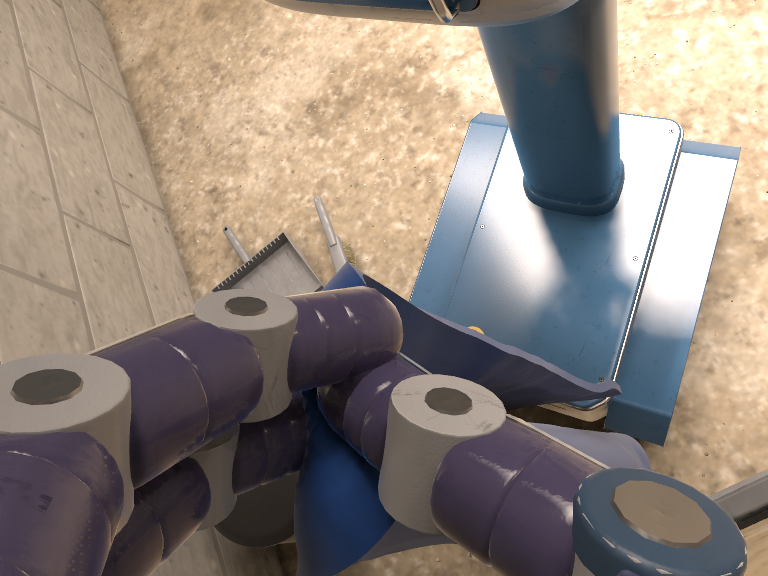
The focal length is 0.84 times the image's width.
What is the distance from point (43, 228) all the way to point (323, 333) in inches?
53.55

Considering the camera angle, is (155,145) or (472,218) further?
(155,145)

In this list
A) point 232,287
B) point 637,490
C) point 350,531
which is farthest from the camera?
point 232,287

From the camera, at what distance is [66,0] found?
201.4cm

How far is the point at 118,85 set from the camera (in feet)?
6.705

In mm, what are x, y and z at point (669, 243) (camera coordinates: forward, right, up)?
(1187, 519, 81)

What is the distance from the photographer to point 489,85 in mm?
1652

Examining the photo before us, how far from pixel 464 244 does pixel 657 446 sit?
546 millimetres

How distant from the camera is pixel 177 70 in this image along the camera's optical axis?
2042 millimetres

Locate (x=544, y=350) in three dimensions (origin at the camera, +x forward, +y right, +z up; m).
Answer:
(1.139, 0.280, -0.109)

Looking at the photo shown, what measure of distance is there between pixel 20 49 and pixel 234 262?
720 mm

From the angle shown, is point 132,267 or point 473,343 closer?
point 473,343

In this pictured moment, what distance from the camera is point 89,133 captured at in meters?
1.684

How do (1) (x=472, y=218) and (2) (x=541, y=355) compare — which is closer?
(2) (x=541, y=355)

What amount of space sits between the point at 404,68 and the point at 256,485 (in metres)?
1.756

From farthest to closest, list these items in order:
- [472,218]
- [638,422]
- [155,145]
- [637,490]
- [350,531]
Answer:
[155,145], [472,218], [638,422], [350,531], [637,490]

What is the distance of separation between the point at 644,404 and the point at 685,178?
0.428m

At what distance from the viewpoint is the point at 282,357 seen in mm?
101

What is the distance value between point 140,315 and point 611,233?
1001 mm

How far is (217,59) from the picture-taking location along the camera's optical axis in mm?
1999

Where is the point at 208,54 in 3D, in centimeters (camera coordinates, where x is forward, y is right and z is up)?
(201.8, -54.3, 72.2)

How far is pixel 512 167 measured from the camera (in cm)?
126.0

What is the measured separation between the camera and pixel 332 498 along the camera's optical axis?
0.370ft
